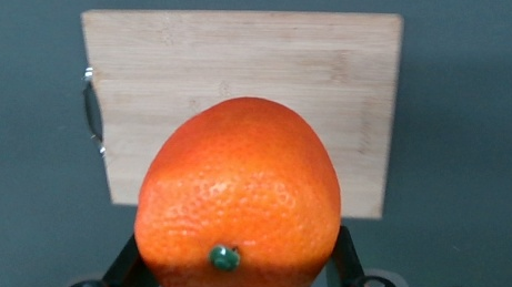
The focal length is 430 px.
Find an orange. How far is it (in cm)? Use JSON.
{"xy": [238, 216], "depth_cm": 11.7}
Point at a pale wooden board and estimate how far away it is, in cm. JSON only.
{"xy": [163, 64], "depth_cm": 46.1}
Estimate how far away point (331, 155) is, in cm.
48.1
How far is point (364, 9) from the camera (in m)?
0.435
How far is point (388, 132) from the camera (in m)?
0.465
